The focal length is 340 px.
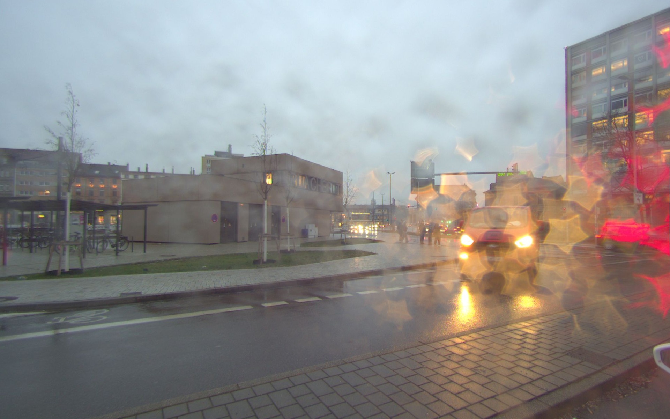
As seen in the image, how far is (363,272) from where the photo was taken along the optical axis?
9.97 metres

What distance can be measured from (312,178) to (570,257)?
29.3 metres

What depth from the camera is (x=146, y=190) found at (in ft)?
83.4

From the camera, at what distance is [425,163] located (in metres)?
26.3

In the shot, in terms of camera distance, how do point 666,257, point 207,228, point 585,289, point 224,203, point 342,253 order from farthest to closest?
point 224,203 > point 207,228 > point 342,253 > point 666,257 > point 585,289

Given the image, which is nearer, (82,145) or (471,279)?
(471,279)

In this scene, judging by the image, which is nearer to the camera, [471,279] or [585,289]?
[585,289]

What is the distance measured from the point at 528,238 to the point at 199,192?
66.3 ft

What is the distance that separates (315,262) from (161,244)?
13.4 metres

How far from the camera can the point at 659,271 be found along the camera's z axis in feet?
33.1

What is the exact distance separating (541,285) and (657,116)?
6.35 m

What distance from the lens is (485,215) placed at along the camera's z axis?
31.4ft

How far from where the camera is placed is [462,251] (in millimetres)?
9945

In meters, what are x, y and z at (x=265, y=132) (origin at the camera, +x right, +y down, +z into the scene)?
(-2.83, -2.99, 13.49)

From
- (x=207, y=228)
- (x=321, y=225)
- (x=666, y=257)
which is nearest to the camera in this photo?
(x=666, y=257)

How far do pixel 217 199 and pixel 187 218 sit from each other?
7.78ft

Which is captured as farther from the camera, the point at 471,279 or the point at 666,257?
the point at 666,257

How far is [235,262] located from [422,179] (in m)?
17.5

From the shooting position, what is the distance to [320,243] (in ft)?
76.8

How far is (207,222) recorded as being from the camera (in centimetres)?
2294

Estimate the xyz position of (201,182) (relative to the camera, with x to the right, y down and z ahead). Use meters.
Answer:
(-9.16, -1.91, 23.12)

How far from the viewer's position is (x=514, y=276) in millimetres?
9047

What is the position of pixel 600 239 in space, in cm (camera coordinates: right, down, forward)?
(1749, 172, 2283)
